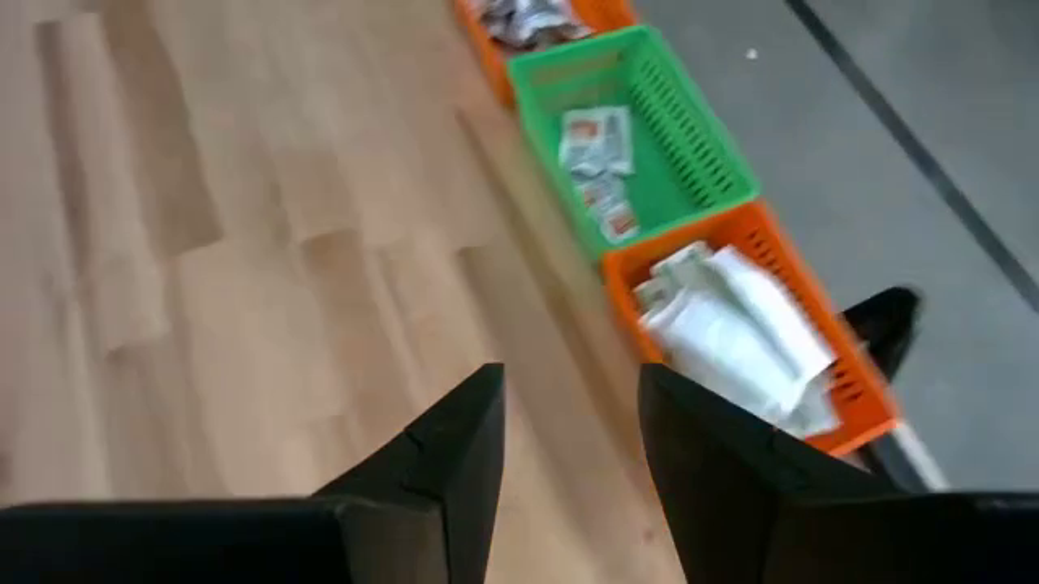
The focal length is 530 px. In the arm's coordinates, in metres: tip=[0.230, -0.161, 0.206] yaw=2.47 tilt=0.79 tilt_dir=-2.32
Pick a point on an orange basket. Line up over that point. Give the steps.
Orange basket: at (744, 227)
Going straight down, the gripper lands at: (518, 476)
Offset right in the image ≈ 0.139 m
Offset up in the image ≈ 0.148 m
Image right, in the arm's axes = (cos(yaw), sin(yaw)) = (cos(2.47), sin(2.47)) = (-0.783, 0.622)
Image up, in the arm's axes = (-sin(yaw), cos(yaw)) = (-0.622, -0.783)
Move = offset right × image right + offset up × image up = 0.139 × (-0.783, 0.622) + 0.148 × (-0.622, -0.783) = (-0.201, -0.029) m
New position = tip + move = (0.230, -0.161) + (-0.201, -0.029) = (0.029, -0.190) m
Length of the move = √((-0.201)² + (-0.029)²) = 0.203 m
Already lined up (within 0.02 m)? 0.203 ≥ 0.02, so no
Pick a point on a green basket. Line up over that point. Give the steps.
Green basket: at (619, 67)
Going straight down, the gripper lands at: (518, 476)
Offset right in the image ≈ 0.068 m
Offset up in the image ≈ 0.284 m
Image right, in the arm's axes = (cos(yaw), sin(yaw)) = (cos(2.47), sin(2.47)) = (-0.783, 0.622)
Image up, in the arm's axes = (-sin(yaw), cos(yaw)) = (-0.622, -0.783)
Move = offset right × image right + offset up × image up = 0.068 × (-0.783, 0.622) + 0.284 × (-0.622, -0.783) = (-0.230, -0.180) m
New position = tip + move = (0.230, -0.161) + (-0.230, -0.180) = (0.000, -0.341) m
Length of the move = √((-0.230)² + (-0.180)²) = 0.292 m
Already lined up (within 0.02 m)? 0.292 ≥ 0.02, so no
